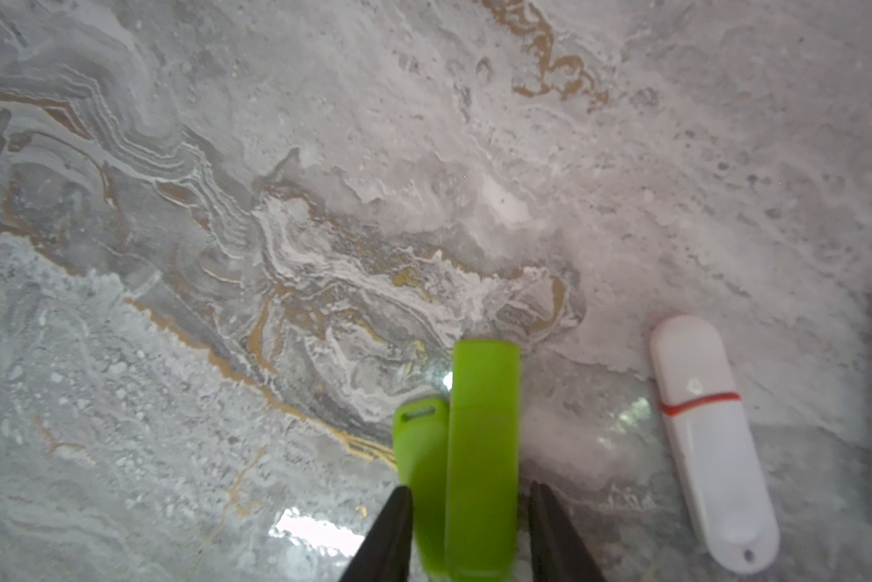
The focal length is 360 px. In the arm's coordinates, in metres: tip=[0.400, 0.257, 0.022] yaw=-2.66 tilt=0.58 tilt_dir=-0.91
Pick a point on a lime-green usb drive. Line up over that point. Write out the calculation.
Lime-green usb drive: pixel (482, 465)
Spot straight below the gripper: (470, 507)
Error right in the picture ≈ 0.003 m
Error up in the picture ≈ 0.012 m
Picture right, in the arm's axes = (cos(yaw), sin(yaw)) = (cos(-2.66), sin(-2.66)) = (-0.886, -0.463)
Picture up, in the arm's axes = (-sin(yaw), cos(yaw)) = (0.463, -0.886)
Move = error right × picture right + error up × picture up = 0.003 × (-0.886, -0.463) + 0.012 × (0.463, -0.886) = (0.003, -0.012) m
Target = tip + move = (0.400, 0.257) + (0.003, -0.012) = (0.403, 0.245) m
Length of the move = √(0.003² + (-0.012)²) = 0.012 m
Lined up before moving (within 0.02 m)? 0.012 < 0.02, so yes
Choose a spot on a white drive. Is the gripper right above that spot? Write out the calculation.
White drive: pixel (712, 437)
Spot straight below the gripper: (470, 507)
Error right in the picture ≈ 0.060 m
Error up in the picture ≈ 0.020 m
Picture right, in the arm's axes = (cos(yaw), sin(yaw)) = (cos(-2.66), sin(-2.66)) = (-0.886, -0.463)
Picture up, in the arm's axes = (-sin(yaw), cos(yaw)) = (0.463, -0.886)
Move = error right × picture right + error up × picture up = 0.060 × (-0.886, -0.463) + 0.020 × (0.463, -0.886) = (-0.044, -0.045) m
Target = tip + move = (0.400, 0.257) + (-0.044, -0.045) = (0.356, 0.212) m
Length of the move = √((-0.044)² + (-0.045)²) = 0.063 m
Lined up (within 0.02 m)? 0.063 ≥ 0.02, so no
